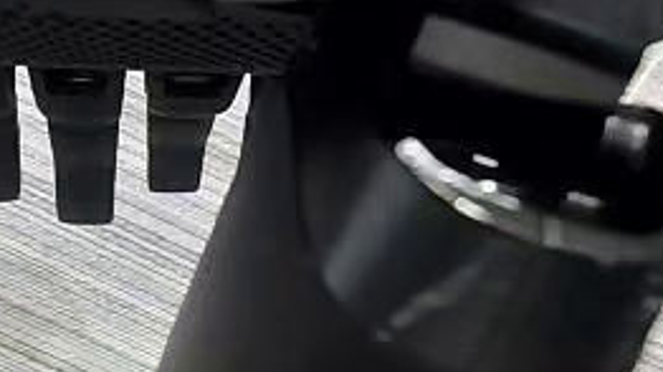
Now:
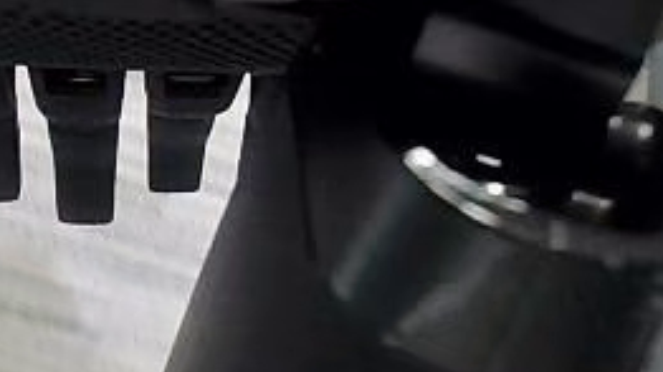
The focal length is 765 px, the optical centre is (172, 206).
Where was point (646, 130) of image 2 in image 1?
on the gripper
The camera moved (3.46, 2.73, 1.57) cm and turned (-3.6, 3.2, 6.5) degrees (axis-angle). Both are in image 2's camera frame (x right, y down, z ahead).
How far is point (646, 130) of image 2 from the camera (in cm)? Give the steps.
Same point in image 1: it moves with the camera, so can't triangulate
Depth by eye: about 7.4 cm
